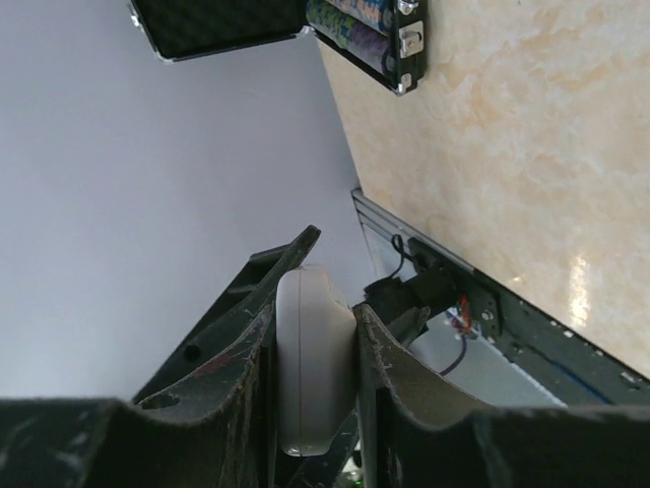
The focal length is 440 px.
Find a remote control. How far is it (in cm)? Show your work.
Position in the image: (313, 366)
Opposite edges: (315, 266), (315, 454)
Size in the image = 454 - 266 = 188 px
Actual size ~ 4.9 cm
Depth = focal length * actual size / size in the image = 440 * 4.9 / 188 = 11.5 cm
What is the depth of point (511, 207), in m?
0.428
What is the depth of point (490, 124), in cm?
40.1
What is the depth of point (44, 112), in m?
0.611
